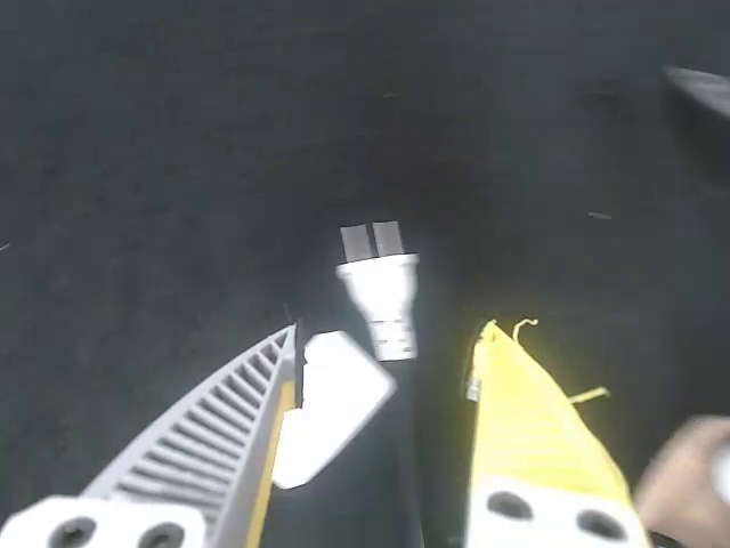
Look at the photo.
The Euclidean distance from the spot at [645, 233] to the plug at [379, 291] measures 12.1 cm.
From where the picture was taken, the plug at [379, 291] is about 20.9 cm away.
Seen from the camera, of the spot at [648, 55] and the spot at [325, 354] the further one is the spot at [648, 55].
Of the spot at [645, 233] and the spot at [87, 504], the lower depth value goes to the spot at [87, 504].
The spot at [650, 470] and the spot at [358, 273] sit about 13.6 cm from each other.
